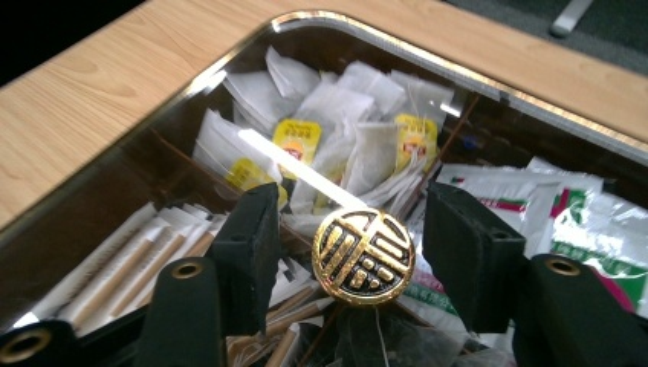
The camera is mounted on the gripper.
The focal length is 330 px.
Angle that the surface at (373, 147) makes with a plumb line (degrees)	60
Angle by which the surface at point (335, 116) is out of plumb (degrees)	68
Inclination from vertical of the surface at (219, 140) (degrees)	53
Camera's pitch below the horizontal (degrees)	60
